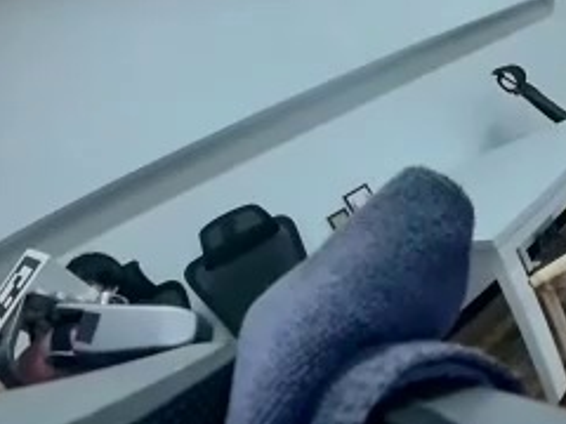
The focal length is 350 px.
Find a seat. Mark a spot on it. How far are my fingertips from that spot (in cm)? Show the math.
Where the fingertips would meet: at (252, 343), depth ≈ 10.7 cm
Seat: at (251, 246), depth ≈ 145.8 cm
Forward = object depth − fingertip depth = 145.8 − 10.7 = 135.1 cm
Right of the fingertips ≈ -8.8 cm
Down from the fingertips ≈ 23.9 cm
Total distance = √(forward² + right² + down²) = √(135.1² + (-8.8)² + 23.9²) = 137.5 cm
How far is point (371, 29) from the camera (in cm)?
180.9
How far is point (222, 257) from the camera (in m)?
1.412
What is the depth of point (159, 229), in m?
1.520
